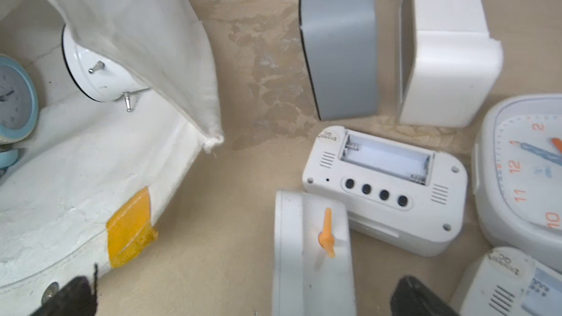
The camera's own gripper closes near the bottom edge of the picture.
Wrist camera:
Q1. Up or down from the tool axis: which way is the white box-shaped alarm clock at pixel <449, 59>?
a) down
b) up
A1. b) up

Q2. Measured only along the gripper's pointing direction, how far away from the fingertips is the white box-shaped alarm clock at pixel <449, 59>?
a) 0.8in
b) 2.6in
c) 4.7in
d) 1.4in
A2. c) 4.7in

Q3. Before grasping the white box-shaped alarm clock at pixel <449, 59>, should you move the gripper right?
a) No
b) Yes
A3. b) Yes

